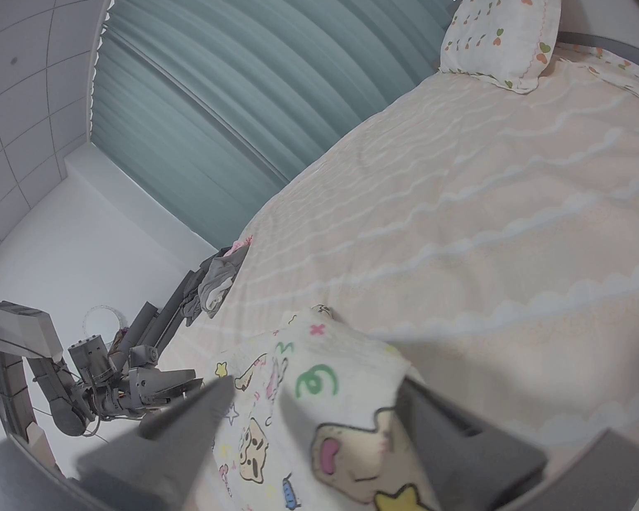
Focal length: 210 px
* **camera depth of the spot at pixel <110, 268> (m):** 1.8
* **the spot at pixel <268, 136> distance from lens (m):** 1.5
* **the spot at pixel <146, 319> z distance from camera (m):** 1.9
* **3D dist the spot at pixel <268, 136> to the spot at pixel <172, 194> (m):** 1.5
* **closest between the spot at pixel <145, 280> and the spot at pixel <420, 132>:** spot at pixel <420, 132>
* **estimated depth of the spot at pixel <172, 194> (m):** 2.1
